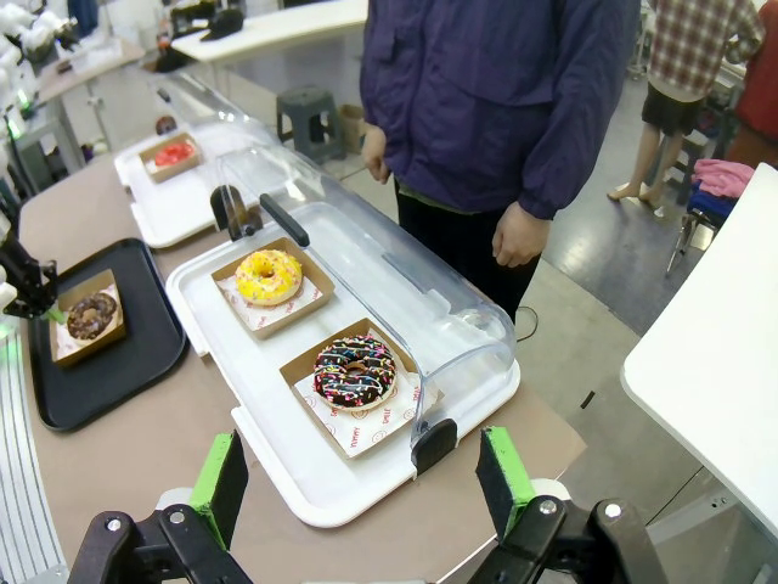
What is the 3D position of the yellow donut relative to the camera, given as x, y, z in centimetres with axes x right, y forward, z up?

(-17.1, 61.2, 3.5)

